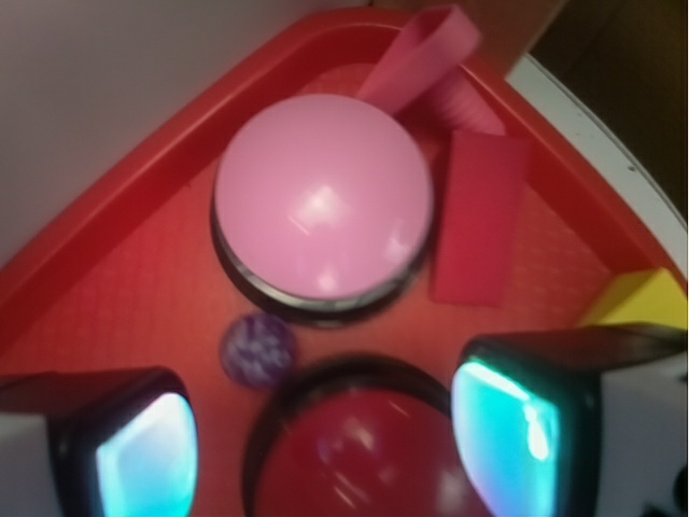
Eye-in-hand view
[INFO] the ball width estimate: 0.027 metres.
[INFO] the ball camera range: 0.121 metres.
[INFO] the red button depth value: 0.106 metres.
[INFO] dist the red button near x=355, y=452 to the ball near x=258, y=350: 0.045 metres.
